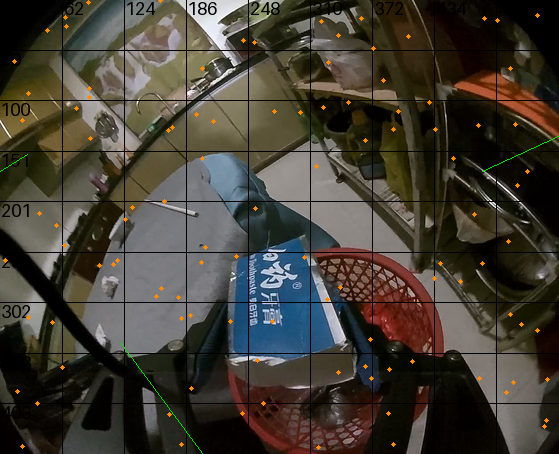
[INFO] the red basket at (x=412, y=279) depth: 19 cm
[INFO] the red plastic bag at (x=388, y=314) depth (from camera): 24 cm
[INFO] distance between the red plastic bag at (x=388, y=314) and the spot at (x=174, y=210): 49 cm
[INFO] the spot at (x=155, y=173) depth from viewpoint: 138 cm
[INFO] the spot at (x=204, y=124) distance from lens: 125 cm
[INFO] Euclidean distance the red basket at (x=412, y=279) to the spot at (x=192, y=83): 212 cm
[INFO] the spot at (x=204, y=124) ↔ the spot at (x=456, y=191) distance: 148 cm
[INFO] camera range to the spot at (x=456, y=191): 38 cm
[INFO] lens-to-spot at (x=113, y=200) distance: 107 cm
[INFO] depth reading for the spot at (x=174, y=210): 47 cm
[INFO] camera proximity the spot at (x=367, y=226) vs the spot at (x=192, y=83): the spot at (x=367, y=226)
